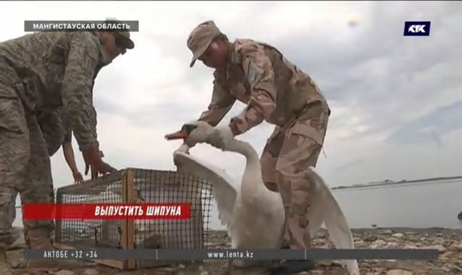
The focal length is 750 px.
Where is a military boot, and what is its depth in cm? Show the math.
Pixel: (38, 239)
Edges: (24, 233), (55, 248)
Span in the image = √((55 - 24)² + (248 - 233)²) = 34 px
True span ≈ 17.8 cm
Depth = focal length × true span / span in the image = 750 × 17.8 / 34 = 392.6 cm
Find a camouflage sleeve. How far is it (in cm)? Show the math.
Pixel: (80, 88)
Edges: (80, 32), (81, 150)
Span in the image = √((81 - 80)² + (150 - 32)²) = 118 px
True span ≈ 61.7 cm
Depth = focal length × true span / span in the image = 750 × 61.7 / 118 = 392.2 cm
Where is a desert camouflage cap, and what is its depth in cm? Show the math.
Pixel: (201, 39)
Edges: (189, 66), (212, 21)
Span in the image = √((212 - 189)² + (66 - 21)²) = 51 px
True span ≈ 26.0 cm
Depth = focal length × true span / span in the image = 750 × 26.0 / 51 = 382.4 cm
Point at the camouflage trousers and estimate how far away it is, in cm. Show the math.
Pixel: (294, 167)
Edges: (290, 247), (309, 106)
Span in the image = √((309 - 290)² + (247 - 106)²) = 142 px
True span ≈ 75.0 cm
Depth = focal length × true span / span in the image = 750 × 75.0 / 142 = 396.1 cm
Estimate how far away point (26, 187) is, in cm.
404.5
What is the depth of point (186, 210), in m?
4.01
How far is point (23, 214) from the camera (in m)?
4.02
